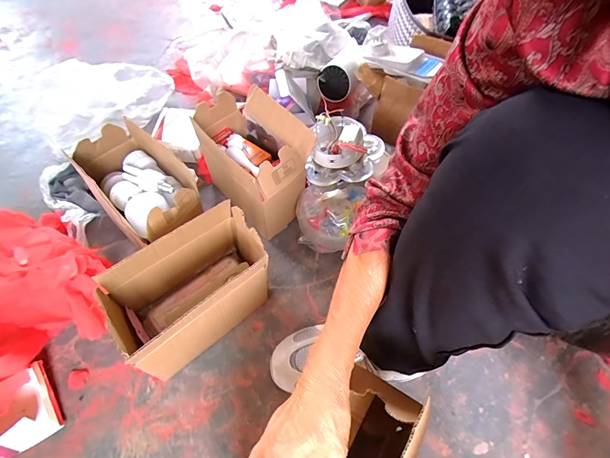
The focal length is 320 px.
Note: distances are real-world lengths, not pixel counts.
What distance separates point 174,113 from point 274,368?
571 millimetres

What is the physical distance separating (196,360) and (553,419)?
1.807 ft

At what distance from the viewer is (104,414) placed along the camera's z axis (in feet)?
1.505

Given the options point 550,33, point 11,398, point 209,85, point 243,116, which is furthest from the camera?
point 209,85

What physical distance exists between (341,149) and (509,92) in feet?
1.291

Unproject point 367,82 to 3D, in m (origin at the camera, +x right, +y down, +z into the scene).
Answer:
(0.132, -0.311, 0.689)

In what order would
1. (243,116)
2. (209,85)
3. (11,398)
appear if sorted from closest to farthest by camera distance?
(11,398) < (243,116) < (209,85)

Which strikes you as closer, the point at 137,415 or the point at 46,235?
the point at 137,415

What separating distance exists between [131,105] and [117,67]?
3.22 inches

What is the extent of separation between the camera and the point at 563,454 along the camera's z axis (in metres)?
0.467

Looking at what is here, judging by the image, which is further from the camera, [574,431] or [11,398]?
[574,431]

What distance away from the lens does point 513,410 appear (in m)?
0.493

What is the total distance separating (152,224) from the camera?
441 mm

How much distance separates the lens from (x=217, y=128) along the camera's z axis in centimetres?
62.5

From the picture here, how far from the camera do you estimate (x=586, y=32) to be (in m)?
0.153

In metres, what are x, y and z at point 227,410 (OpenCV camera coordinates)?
(-0.113, 0.265, 0.473)

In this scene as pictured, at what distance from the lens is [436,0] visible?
912 millimetres

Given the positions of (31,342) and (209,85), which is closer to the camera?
(31,342)

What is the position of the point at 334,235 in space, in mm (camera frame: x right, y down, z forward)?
(51, 11, 558)

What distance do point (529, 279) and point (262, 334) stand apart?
43.4cm

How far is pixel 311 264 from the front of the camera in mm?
609

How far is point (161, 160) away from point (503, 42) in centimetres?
48.9

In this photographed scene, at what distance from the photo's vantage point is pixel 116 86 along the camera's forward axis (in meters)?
0.731
